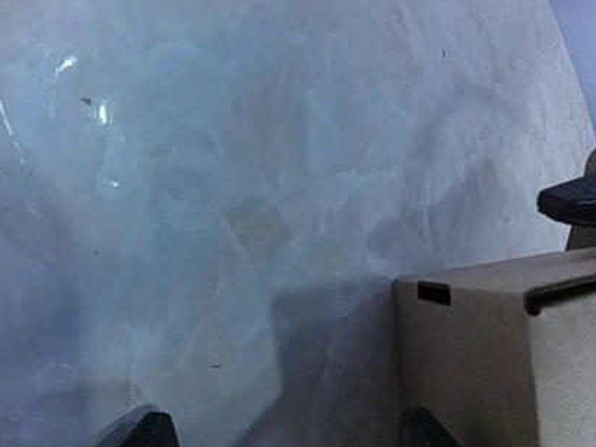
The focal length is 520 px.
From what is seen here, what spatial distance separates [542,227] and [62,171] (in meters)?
0.274

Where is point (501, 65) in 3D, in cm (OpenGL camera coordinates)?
(11.9, 9.0, -27.4)

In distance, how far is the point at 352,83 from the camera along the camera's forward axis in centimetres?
16.3

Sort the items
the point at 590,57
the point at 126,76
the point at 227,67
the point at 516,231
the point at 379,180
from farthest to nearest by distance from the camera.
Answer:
the point at 590,57
the point at 516,231
the point at 379,180
the point at 227,67
the point at 126,76

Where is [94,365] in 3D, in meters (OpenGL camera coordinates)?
(-0.039, -0.028, -0.092)

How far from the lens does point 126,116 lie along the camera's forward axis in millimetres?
103

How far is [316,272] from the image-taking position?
14.0 centimetres

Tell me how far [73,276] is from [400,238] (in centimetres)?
11.1

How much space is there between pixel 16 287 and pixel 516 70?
0.985 feet

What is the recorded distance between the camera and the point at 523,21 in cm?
33.1

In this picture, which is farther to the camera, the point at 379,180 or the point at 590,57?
the point at 590,57

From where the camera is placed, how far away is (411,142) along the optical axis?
18.5 cm

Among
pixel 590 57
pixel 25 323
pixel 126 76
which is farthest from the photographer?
pixel 590 57

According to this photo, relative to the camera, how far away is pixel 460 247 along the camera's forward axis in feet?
0.666

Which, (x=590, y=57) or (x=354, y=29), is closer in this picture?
(x=354, y=29)

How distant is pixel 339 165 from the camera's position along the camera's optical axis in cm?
15.2

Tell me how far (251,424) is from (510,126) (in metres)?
0.223

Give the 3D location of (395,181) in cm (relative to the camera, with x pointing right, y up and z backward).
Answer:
(3.3, 1.4, -17.3)

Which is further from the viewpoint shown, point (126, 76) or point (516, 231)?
point (516, 231)

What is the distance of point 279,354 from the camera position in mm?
127

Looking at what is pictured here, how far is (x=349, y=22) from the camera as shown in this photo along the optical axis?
167 mm

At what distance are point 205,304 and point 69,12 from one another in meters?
0.070

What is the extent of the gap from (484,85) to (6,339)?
0.241 meters
